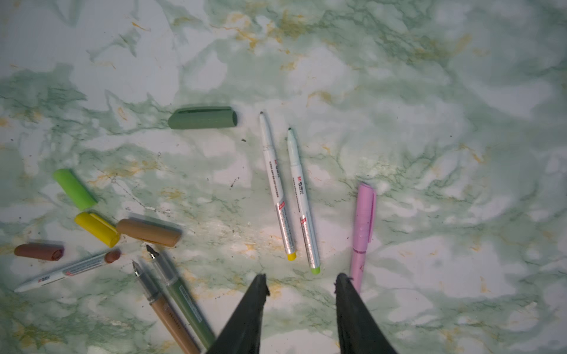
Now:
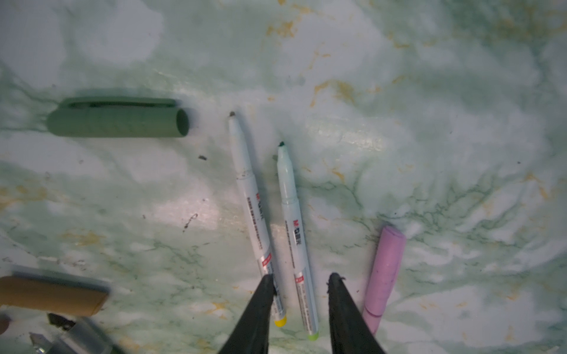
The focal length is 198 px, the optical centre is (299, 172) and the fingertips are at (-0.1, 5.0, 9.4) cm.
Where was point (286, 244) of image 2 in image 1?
[294, 197]
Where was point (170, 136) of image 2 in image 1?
[228, 127]
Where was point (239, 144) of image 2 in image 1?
[264, 129]
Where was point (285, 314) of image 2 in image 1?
[294, 252]
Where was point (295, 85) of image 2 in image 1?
[297, 95]
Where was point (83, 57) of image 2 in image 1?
[186, 88]
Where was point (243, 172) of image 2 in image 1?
[267, 145]
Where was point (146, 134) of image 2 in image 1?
[217, 125]
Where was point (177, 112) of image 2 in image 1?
[232, 112]
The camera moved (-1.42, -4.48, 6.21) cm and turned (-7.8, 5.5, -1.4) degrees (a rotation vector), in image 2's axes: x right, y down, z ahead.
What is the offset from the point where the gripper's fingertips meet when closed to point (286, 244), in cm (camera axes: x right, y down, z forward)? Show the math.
Match in image 1: (294, 197)
Lens distortion: small
Without the rotation = (294, 197) rotated by (7.8, -5.5, 1.4) degrees = (275, 170)
Parallax in y = 170 - 244 = -74 px
Pixels from centre = 170 - 172 = -2 px
Depth = (focal length * move down - pixels from centre * move ahead) / parallax = (198 * (-4.48) - (-2) * 6.21) / (-74) = (-887.04 - (-12.42)) / (-74) = -874.62 / (-74) = 11.8 cm
Right of the camera ~ -0.8 cm
Down from the camera ~ 4.1 cm
From the fingertips = (right, down, depth) - fingertips = (-0.8, 4.1, 11.8) - (-0.1, 5.0, 9.4) = (-0.7, -0.9, 2.4) cm
Between the fingers? no
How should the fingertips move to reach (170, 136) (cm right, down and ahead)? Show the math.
Match in image 1: (228, 127)
Lens distortion: small
Without the rotation = (228, 127) rotated by (7.8, -5.5, 1.4) degrees = (204, 93)
Parallax in y = 93 - 136 = -43 px
Pixels from centre = 93 - 172 = -79 px
Depth = (focal length * move down - pixels from centre * move ahead) / parallax = (198 * (-4.48) - (-79) * 6.21) / (-43) = (-887.04 - (-490.59)) / (-43) = -396.45 / (-43) = 9.2 cm
Right of the camera = (x - centre x) * depth / focal length = (170 - 299) * 9.2 / 198 = -6.0 cm
Down from the camera = (y - centre y) * depth / focal length = (136 - 172) * 9.2 / 198 = -1.7 cm
From the fingertips = (right, down, depth) - fingertips = (-6.0, -1.7, 9.2) - (-0.1, 5.0, 9.4) = (-5.9, -6.7, -0.2) cm
Between the fingers? no
